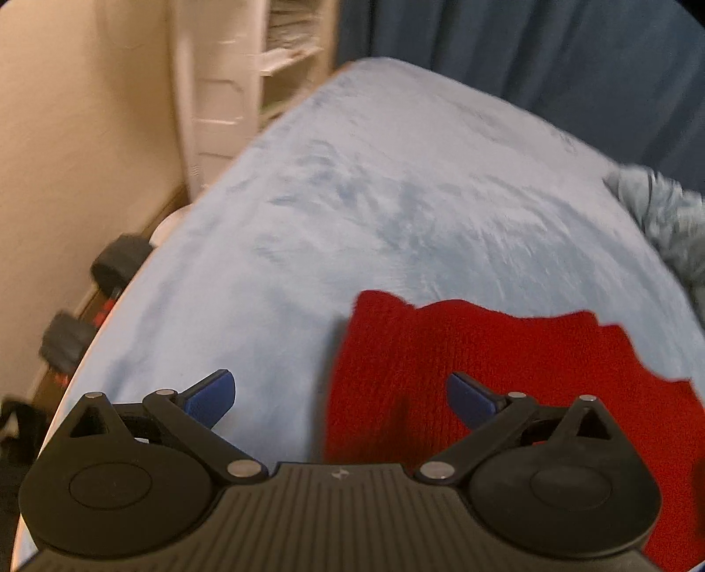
Does the photo show a pale blue bed cover?
=> yes
Where in the image do you see the red knit garment, and how far from the camera (in cm)?
=> (484, 365), 22.4 cm
